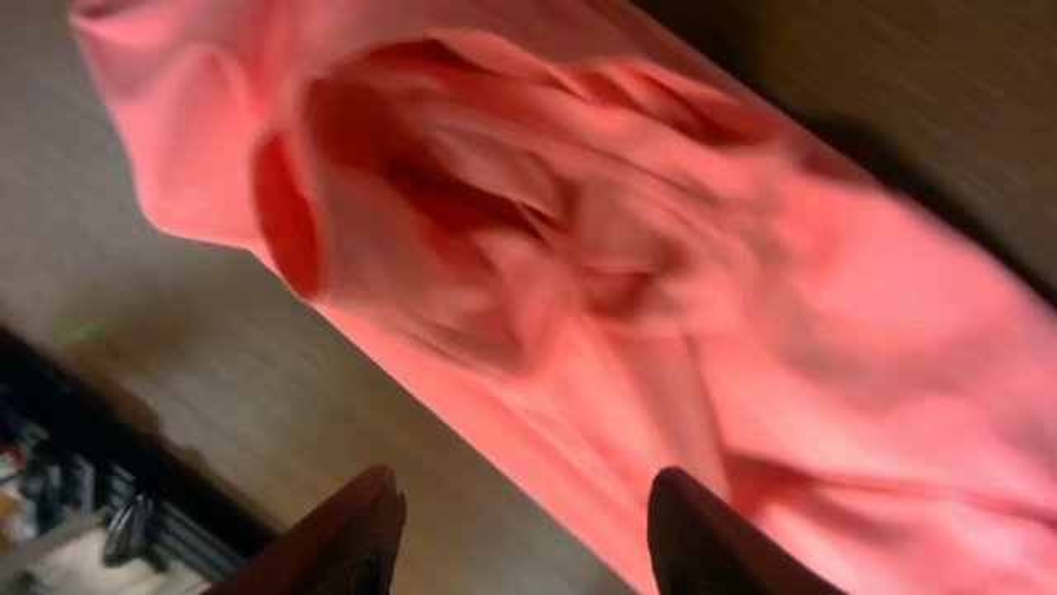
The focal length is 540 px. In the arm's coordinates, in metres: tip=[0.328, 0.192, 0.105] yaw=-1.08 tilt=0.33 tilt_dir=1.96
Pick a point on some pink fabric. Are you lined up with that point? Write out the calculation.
Pink fabric: at (644, 288)
Spot straight below the gripper: (618, 296)
Error right in the picture ≈ 0.009 m
Error up in the picture ≈ 0.003 m
Picture right, in the arm's axes = (cos(yaw), sin(yaw)) = (cos(-1.08), sin(-1.08)) = (0.471, -0.882)
Picture up, in the arm's axes = (-sin(yaw), cos(yaw)) = (0.882, 0.471)
Move = error right * picture right + error up * picture up = 0.009 * (0.471, -0.882) + 0.003 * (0.882, 0.471) = (0.007, -0.007) m
New position = tip + move = (0.328, 0.192) + (0.007, -0.007) = (0.335, 0.185) m
Distance to move = sqrt(0.007^2 + (-0.007)^2) = 0.010 m
Lined up (within 0.02 m)? 0.010 < 0.02, so yes
